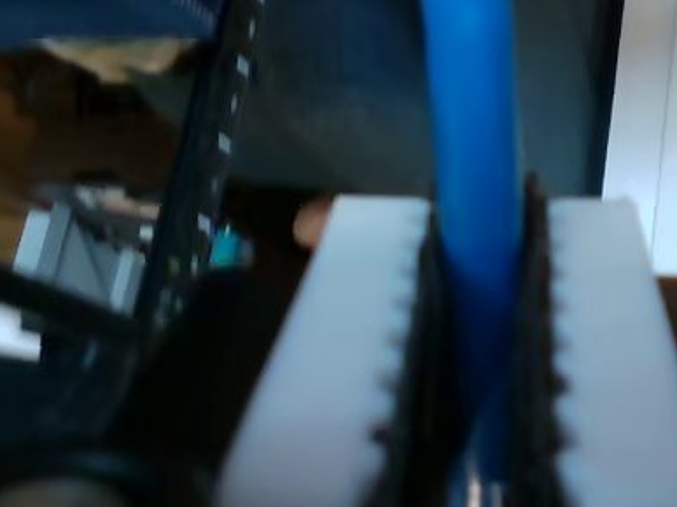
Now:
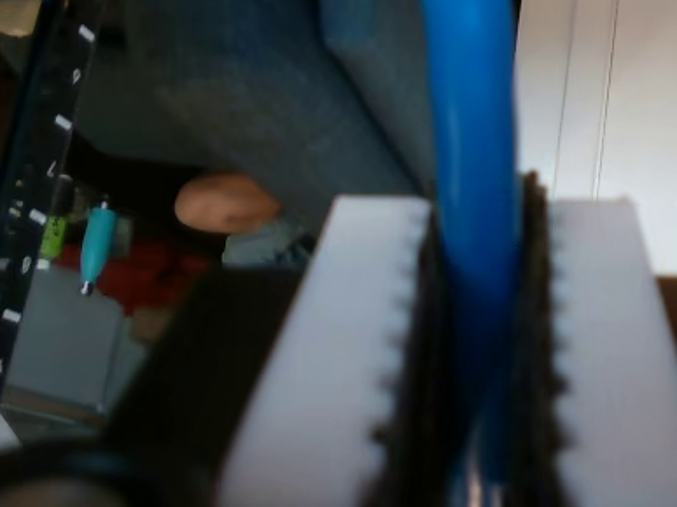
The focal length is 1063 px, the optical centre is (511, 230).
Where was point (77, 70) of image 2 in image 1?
[235, 98]
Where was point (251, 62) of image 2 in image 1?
[369, 90]
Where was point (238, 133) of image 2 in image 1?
[358, 157]
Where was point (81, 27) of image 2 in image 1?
[238, 60]
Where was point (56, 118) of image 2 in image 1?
[219, 141]
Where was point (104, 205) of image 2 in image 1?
[227, 230]
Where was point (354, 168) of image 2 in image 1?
hidden
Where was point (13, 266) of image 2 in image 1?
[183, 270]
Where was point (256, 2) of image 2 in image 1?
[373, 35]
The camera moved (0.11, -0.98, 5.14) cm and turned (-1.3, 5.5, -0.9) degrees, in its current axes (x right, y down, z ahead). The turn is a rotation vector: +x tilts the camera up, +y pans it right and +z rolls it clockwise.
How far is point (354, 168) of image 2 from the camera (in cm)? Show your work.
In image 1: hidden, so can't triangulate
Estimated depth ≈ 129.5 cm
